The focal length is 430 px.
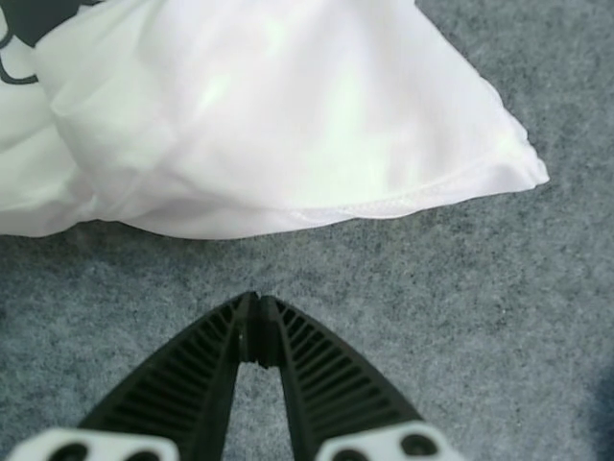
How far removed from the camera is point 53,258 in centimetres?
16.7

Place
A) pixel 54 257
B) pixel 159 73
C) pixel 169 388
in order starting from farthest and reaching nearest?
pixel 54 257
pixel 159 73
pixel 169 388

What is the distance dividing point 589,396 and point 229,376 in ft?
0.504

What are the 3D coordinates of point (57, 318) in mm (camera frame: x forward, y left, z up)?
(166, 98, -33)

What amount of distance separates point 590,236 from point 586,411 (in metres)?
0.071

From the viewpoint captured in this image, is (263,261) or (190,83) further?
(263,261)

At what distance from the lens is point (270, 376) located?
6.77 inches

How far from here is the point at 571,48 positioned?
17.4 cm

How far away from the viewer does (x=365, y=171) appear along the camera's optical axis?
0.132 metres

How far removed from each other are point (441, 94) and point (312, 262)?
79 mm

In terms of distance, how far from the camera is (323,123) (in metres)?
0.131

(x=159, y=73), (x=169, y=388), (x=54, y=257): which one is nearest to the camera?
(x=169, y=388)

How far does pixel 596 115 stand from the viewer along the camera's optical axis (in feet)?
0.573

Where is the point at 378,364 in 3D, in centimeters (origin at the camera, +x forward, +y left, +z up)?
(17.4, -2.6, -5.4)

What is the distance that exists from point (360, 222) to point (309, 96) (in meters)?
0.060

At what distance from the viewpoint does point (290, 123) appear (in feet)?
0.427

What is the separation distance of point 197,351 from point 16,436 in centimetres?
12.4

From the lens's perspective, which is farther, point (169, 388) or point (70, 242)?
point (70, 242)

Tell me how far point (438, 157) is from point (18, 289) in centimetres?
16.1

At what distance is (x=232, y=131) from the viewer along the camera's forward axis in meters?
0.127

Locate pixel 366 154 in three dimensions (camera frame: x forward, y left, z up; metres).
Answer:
(0.131, -0.016, 0.023)

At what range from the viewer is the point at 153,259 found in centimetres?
16.9

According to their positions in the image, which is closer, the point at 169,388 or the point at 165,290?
the point at 169,388
